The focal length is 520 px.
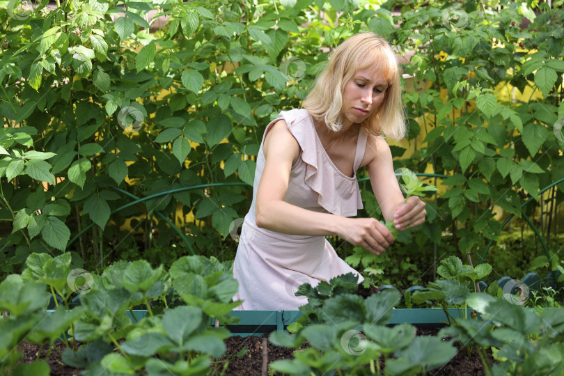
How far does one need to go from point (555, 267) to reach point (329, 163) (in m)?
0.81

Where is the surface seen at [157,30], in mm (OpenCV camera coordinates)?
(-752, -950, 3141)

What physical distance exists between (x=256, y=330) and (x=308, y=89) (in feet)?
4.47

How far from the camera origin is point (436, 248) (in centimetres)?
294

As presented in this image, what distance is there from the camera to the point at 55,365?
105 centimetres

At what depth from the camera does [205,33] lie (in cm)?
231

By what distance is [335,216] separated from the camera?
130 centimetres

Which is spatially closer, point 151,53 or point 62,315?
point 62,315

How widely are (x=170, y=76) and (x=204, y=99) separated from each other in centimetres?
30

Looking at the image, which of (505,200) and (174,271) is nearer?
(174,271)

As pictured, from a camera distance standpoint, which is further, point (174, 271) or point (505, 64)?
point (505, 64)

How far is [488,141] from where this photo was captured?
2.37 meters

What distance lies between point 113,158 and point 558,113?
6.88 ft

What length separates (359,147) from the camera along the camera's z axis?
191 cm

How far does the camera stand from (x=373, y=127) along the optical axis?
194 centimetres

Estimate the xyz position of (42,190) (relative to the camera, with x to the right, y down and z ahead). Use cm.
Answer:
(-108, 1, 233)

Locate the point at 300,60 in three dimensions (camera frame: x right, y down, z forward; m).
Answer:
(0.09, -0.63, 2.58)

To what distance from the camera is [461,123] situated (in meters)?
2.55

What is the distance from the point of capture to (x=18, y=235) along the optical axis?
7.89ft

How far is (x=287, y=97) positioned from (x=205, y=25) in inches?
22.6

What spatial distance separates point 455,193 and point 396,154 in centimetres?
39

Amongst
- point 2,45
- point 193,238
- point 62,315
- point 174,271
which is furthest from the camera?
point 193,238

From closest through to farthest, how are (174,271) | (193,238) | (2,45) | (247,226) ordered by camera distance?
(174,271)
(247,226)
(2,45)
(193,238)
